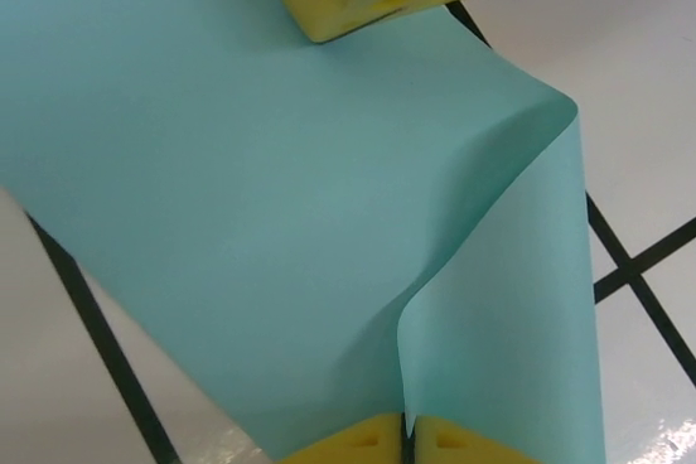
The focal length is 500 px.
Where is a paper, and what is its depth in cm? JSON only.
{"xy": [279, 197], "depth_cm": 10.3}
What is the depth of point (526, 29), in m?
0.118
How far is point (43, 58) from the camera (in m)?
0.102
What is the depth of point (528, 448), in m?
0.097
